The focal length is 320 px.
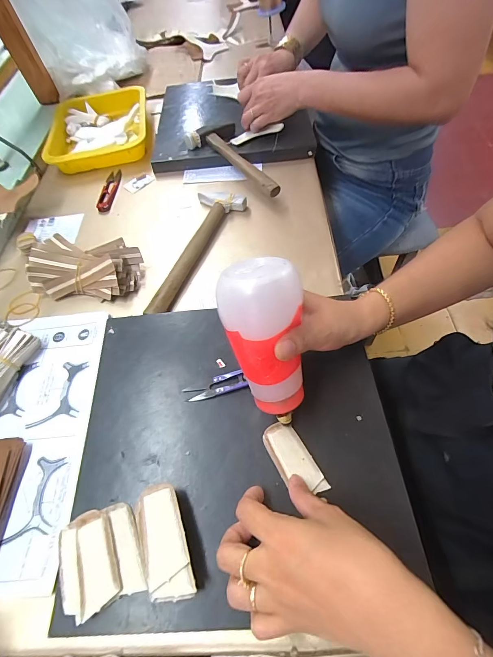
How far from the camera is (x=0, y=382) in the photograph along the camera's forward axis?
0.375m

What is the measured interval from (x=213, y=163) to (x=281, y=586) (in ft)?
1.994

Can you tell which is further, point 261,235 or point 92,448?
point 261,235

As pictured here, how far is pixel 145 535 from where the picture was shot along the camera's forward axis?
26.2 centimetres

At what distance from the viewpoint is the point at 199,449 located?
31.6 cm

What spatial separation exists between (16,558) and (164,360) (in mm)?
225

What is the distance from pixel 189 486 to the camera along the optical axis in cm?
30.2

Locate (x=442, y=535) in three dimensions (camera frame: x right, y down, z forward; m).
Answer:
(0.213, 0.224, 0.350)

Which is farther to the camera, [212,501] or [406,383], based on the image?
[406,383]

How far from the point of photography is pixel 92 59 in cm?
72.8

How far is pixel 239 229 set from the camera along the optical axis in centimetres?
50.5

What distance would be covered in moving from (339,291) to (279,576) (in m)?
0.324

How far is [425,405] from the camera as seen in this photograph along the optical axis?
0.375 meters

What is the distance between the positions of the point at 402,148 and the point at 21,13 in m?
0.801

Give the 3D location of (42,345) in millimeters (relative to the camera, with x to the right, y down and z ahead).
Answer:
(-265, 22, 418)

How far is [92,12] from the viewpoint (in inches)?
28.87

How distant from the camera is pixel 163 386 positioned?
0.355m

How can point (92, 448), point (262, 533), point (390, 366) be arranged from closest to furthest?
point (262, 533) < point (92, 448) < point (390, 366)

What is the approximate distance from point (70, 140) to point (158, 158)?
0.237m

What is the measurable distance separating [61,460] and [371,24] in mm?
693

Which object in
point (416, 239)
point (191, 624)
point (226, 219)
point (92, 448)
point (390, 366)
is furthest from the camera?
point (416, 239)

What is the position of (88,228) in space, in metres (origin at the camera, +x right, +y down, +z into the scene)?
(-0.268, -0.170, 0.547)

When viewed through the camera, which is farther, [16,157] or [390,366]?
[16,157]
